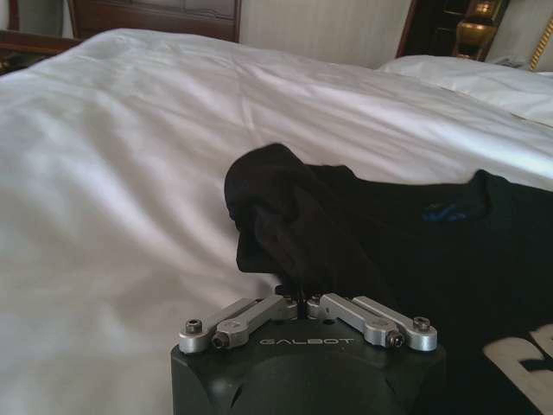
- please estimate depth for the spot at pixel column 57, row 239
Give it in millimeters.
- The spot at pixel column 57, row 239 sits about 205 mm away.
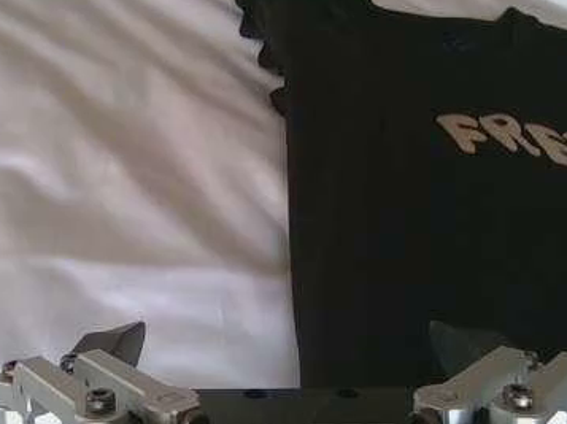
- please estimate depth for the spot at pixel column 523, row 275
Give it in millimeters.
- The spot at pixel column 523, row 275 sits about 356 mm away.
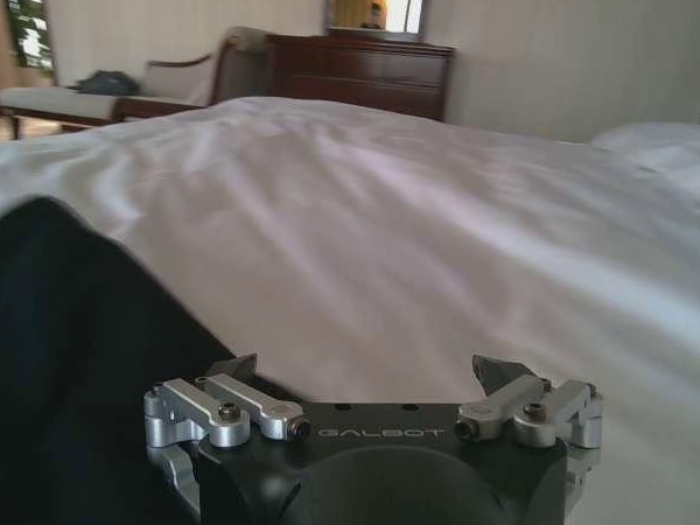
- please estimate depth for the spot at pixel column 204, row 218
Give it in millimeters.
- The spot at pixel column 204, row 218 sits about 437 mm away.
